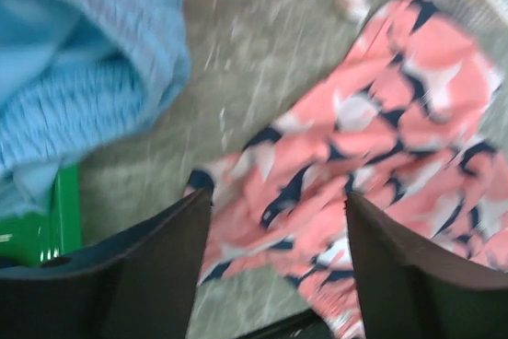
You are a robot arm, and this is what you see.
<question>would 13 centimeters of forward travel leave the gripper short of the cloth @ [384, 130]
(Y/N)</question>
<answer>Y.</answer>
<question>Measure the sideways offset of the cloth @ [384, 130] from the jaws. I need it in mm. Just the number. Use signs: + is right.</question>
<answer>99</answer>
